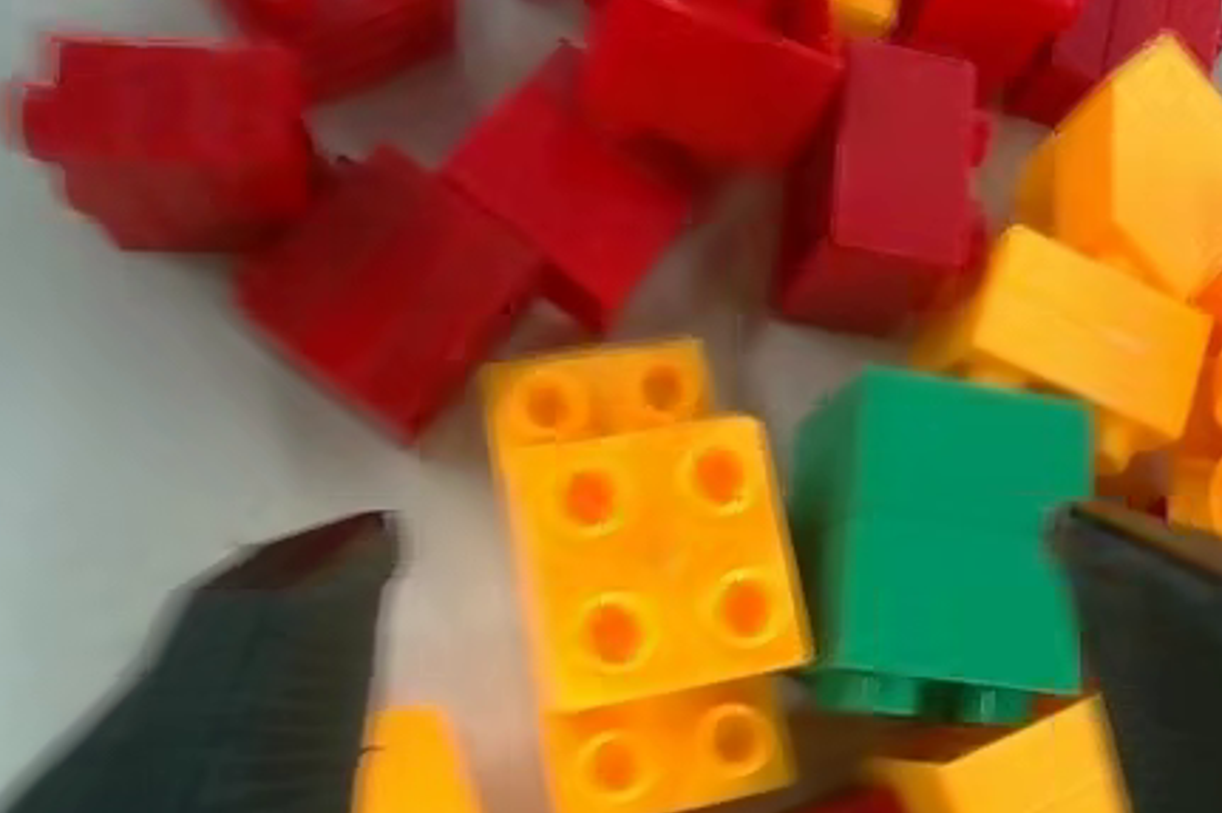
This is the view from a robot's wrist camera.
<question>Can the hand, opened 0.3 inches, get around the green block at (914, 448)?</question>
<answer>nope</answer>
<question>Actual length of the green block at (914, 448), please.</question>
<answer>roughly 1.5 inches</answer>
